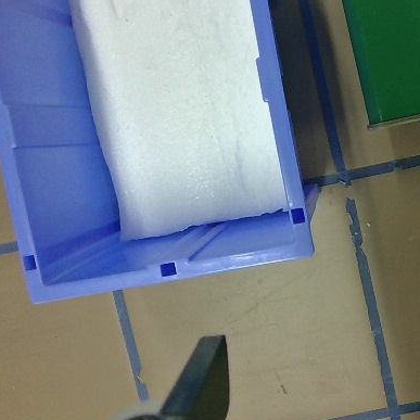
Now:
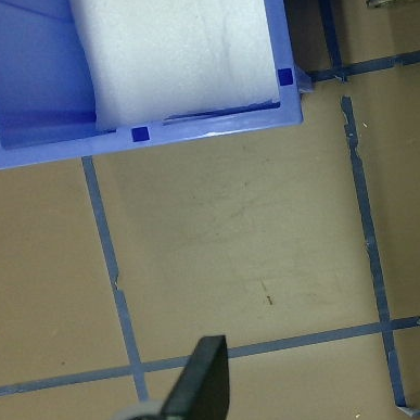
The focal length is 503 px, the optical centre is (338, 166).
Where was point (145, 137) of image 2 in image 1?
[173, 272]
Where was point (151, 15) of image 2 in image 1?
[170, 136]
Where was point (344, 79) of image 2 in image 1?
[348, 183]
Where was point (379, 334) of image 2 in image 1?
[387, 419]
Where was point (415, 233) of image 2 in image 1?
[418, 323]
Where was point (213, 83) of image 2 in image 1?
[228, 195]
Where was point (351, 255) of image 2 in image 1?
[358, 345]
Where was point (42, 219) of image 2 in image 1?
[69, 319]
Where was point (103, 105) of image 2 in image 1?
[127, 219]
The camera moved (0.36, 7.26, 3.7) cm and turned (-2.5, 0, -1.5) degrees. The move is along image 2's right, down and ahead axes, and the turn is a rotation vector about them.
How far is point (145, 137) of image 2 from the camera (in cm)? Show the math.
In image 1: (173, 272)
Lens distortion: small
Without the rotation = (173, 272) rotated by (2.5, 0, 1.5) degrees = (172, 245)
Disparity in y = 245 − 137 = 108 px
Pixels from centre = 245 − 166 = 79 px
Depth = (focal length × move down − pixels from centre × move ahead) / disparity = (503 × 7.26 − 79 × 3.7) / 108 = (3651.78 − 292.3) / 108 = 3359.48 / 108 = 31.1 cm
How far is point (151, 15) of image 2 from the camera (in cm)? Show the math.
In image 1: (170, 136)
Lens distortion: small
Without the rotation = (170, 136) rotated by (2.5, 0, 1.5) degrees = (171, 109)
Disparity in y = 109 − 15 = 94 px
Pixels from centre = 109 − 166 = -57 px
Depth = (focal length × move down − pixels from centre × move ahead) / disparity = (503 × 7.26 − (-57) × 3.7) / 94 = (3651.78 − (-210.9)) / 94 = 3862.68 / 94 = 41.1 cm
